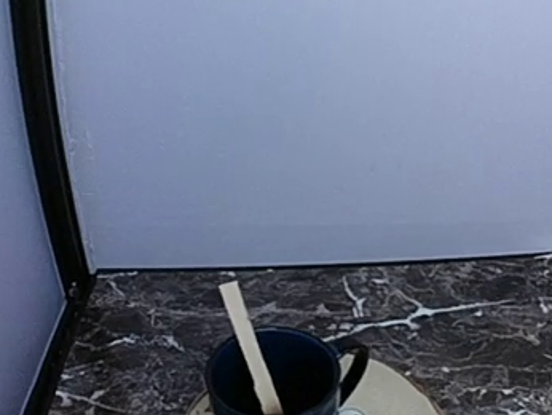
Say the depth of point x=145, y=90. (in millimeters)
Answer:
537
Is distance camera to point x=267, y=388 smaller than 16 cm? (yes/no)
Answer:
no
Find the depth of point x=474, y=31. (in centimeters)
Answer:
50.9
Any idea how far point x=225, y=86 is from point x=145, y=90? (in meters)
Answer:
0.082
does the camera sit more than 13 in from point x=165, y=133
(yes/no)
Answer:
yes
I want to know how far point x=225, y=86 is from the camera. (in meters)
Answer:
0.537
